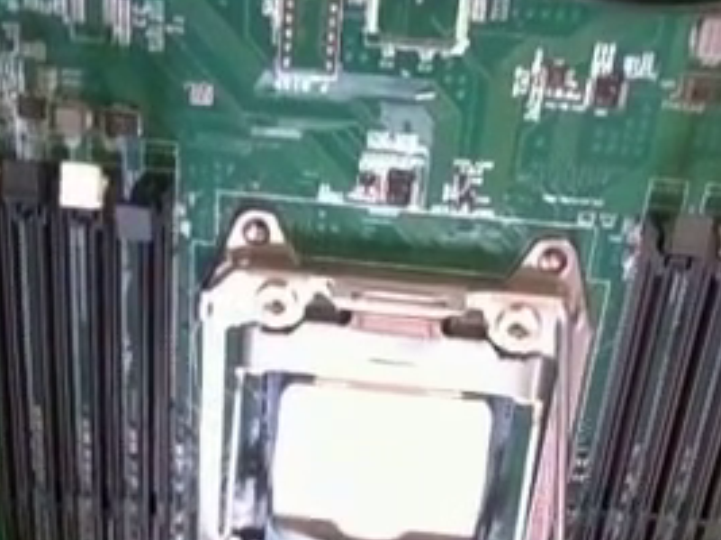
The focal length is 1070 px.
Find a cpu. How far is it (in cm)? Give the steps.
Pixel: (379, 454)
Endpoints: (274, 453), (486, 473)
Span in pixels = √((486 − 274)² + (473 − 453)²) = 213 px
True span ≈ 4.3 cm
Depth = focal length × true span / span in pixels = 1070 × 4.3 / 213 = 21.6 cm
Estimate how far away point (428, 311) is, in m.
0.204
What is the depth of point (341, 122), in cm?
19.6
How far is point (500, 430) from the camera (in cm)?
21.4
